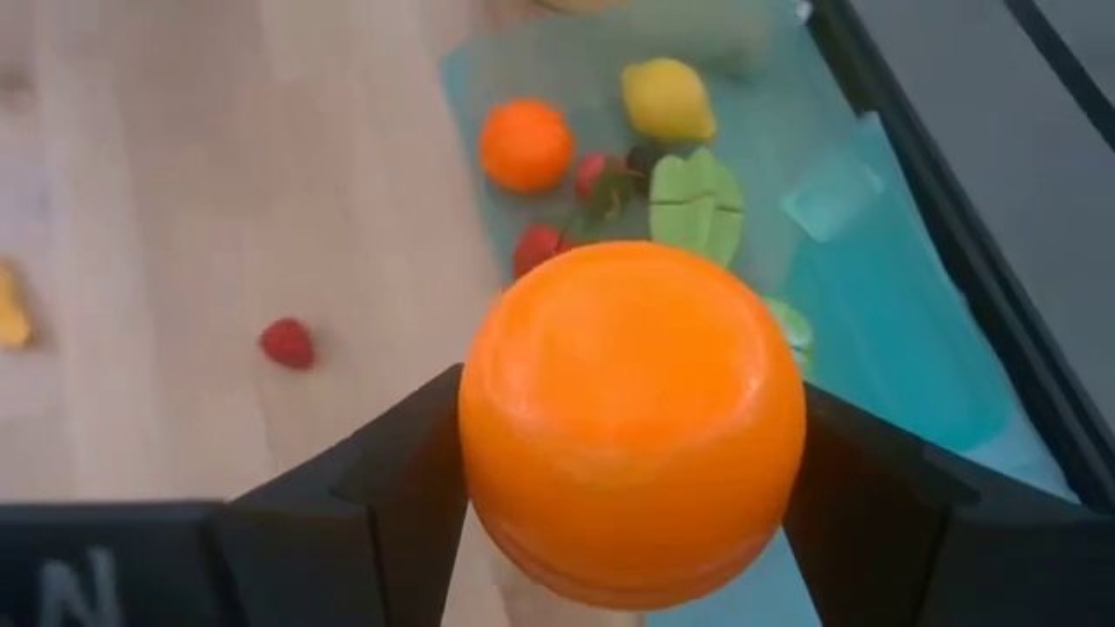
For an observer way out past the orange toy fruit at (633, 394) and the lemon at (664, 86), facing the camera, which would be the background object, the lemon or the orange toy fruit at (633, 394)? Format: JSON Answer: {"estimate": "the orange toy fruit"}
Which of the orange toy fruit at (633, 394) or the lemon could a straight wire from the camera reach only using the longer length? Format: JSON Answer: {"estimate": "the lemon"}
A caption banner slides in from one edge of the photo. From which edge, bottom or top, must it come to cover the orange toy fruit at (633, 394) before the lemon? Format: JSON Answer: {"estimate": "bottom"}
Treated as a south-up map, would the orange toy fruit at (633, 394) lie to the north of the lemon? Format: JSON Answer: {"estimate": "yes"}
